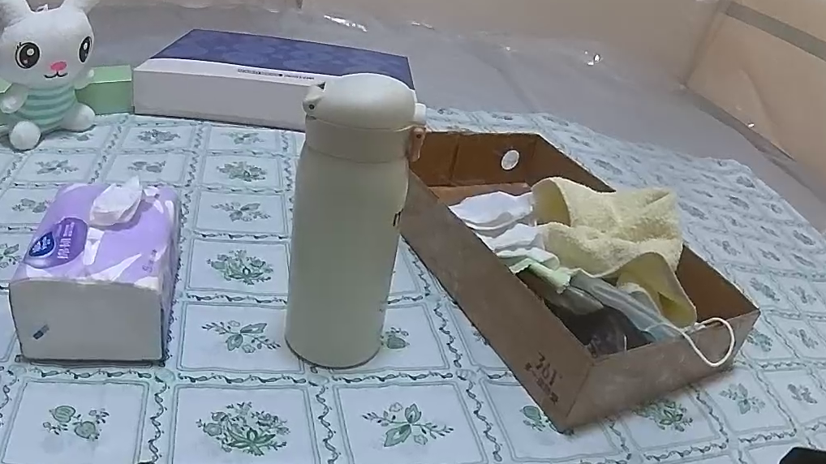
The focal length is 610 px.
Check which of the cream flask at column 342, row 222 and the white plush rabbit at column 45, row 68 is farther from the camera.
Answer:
white plush rabbit
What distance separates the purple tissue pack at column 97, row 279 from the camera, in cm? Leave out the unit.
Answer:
32.3
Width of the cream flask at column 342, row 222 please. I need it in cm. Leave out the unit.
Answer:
6.1
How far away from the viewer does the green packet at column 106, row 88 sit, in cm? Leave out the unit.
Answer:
65.4
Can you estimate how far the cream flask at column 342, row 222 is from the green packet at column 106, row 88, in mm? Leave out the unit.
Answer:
494
